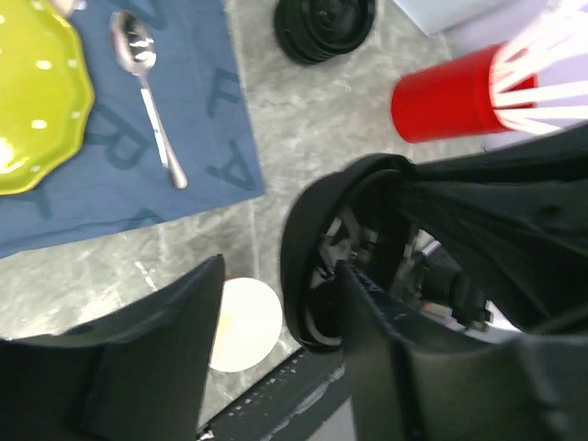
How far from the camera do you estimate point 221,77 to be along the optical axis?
39.2 centimetres

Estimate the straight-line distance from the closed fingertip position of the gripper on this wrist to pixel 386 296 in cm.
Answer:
5.8

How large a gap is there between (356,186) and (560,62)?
572 millimetres

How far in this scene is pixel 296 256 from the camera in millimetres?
125

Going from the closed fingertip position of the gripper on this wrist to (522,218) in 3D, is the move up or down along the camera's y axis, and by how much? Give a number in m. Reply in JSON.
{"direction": "up", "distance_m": 0.019}

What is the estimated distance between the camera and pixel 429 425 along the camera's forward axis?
0.060 metres

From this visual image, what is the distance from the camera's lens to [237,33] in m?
0.401

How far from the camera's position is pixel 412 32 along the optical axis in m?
0.542

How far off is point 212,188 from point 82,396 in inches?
13.85

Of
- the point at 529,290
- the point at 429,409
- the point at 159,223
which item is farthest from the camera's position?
the point at 159,223

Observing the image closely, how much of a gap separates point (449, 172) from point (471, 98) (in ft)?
1.127

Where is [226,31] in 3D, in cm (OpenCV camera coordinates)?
(-7.2, -20.9, 39.0)

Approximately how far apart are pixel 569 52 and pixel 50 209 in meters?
0.567

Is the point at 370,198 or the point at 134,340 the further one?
the point at 370,198

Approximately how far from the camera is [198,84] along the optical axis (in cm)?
38.0

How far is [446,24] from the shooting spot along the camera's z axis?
520 mm

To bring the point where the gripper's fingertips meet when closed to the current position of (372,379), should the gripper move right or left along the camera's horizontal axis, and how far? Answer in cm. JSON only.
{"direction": "right", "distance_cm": 2.6}

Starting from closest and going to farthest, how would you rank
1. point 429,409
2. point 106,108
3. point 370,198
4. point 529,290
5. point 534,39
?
1. point 429,409
2. point 529,290
3. point 370,198
4. point 106,108
5. point 534,39

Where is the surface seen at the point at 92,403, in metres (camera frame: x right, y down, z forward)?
(-0.034, 0.031, 0.060)

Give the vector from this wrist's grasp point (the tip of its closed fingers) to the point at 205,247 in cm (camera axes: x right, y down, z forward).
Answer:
(-9.2, 1.0, 25.5)

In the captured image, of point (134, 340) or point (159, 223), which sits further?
point (159, 223)

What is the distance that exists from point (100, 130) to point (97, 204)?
70 mm

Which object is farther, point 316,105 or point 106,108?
point 316,105

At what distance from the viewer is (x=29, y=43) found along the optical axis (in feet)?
0.978

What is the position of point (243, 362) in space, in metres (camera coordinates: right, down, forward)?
(-0.047, 0.133, 0.342)

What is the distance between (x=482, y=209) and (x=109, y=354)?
0.114m

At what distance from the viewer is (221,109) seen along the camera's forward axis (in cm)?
39.6
